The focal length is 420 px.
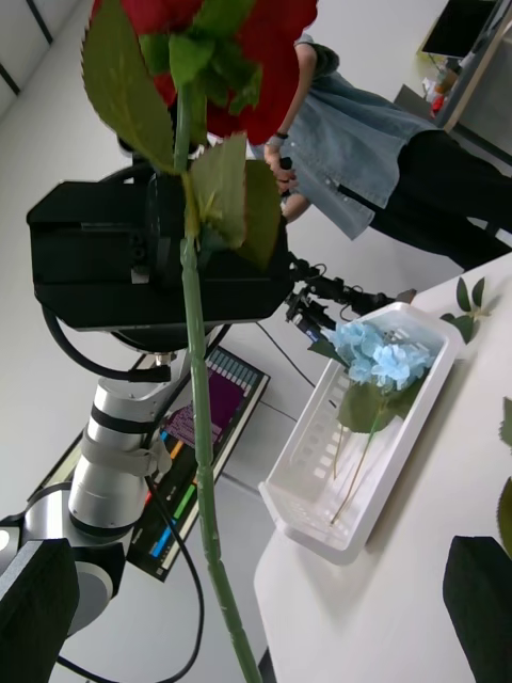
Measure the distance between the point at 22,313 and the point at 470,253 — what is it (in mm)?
2161

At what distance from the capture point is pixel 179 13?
146 mm

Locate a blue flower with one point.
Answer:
[376, 358]

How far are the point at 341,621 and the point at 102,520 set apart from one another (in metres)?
0.354

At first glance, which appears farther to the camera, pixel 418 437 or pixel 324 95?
pixel 324 95

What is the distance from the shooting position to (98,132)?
2.330 m

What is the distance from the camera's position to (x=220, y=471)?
1.995 meters

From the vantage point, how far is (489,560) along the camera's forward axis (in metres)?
0.084

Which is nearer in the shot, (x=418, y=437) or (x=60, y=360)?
(x=418, y=437)

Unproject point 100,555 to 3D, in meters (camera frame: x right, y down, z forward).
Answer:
(-0.140, 0.199, 0.389)

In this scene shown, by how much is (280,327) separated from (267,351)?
0.156 meters

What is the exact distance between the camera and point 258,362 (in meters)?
2.340

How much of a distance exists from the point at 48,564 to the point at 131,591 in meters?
2.540

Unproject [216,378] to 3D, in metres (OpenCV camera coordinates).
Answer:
(-0.180, 0.185, 2.198)

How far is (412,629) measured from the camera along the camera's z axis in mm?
414

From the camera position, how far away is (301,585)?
0.691m

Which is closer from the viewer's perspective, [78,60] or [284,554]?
[284,554]

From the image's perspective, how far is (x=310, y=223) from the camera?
7.912 ft
